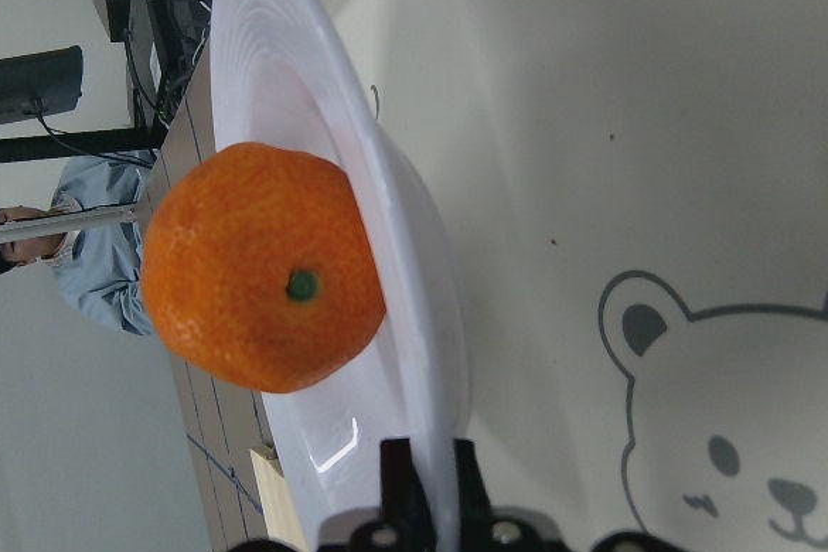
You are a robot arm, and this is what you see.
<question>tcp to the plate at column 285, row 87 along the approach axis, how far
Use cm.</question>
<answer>7.7 cm</answer>
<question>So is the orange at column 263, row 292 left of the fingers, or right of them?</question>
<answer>left</answer>
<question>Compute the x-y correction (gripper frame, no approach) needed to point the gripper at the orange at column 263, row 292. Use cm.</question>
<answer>4.1 cm left; 4.6 cm up</answer>
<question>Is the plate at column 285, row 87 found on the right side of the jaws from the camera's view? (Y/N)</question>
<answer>N</answer>
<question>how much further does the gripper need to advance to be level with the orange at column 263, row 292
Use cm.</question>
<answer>1.2 cm</answer>
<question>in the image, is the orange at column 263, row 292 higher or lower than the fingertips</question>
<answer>higher</answer>
